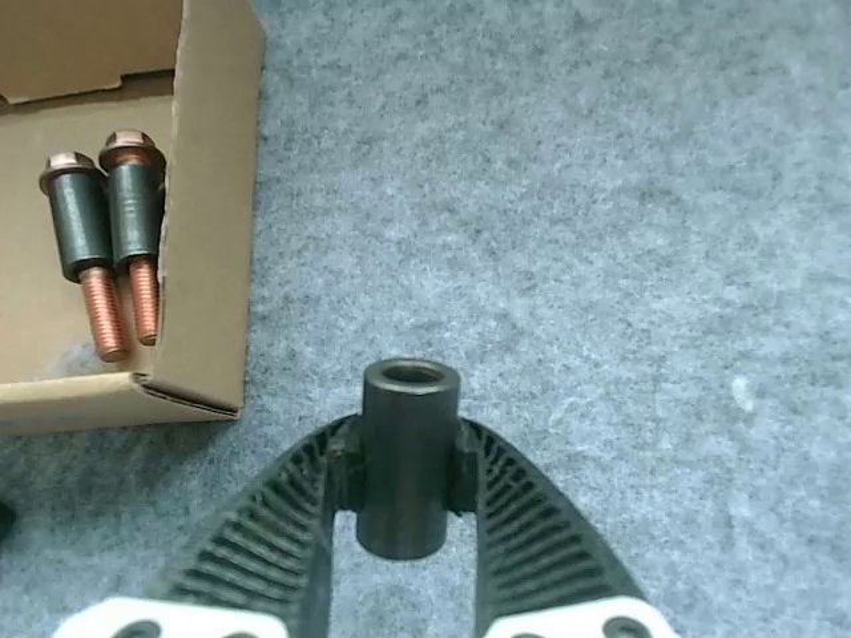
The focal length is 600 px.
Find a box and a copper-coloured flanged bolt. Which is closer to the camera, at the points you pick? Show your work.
Box: pixel (89, 67), depth ≈ 22.2 cm
Copper-coloured flanged bolt: pixel (72, 180), depth ≈ 20.0 cm
Comparison: 20.0 < 22.2
Answer: copper-coloured flanged bolt
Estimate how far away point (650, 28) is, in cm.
20.1
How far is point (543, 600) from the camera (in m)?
0.080
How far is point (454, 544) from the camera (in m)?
0.165
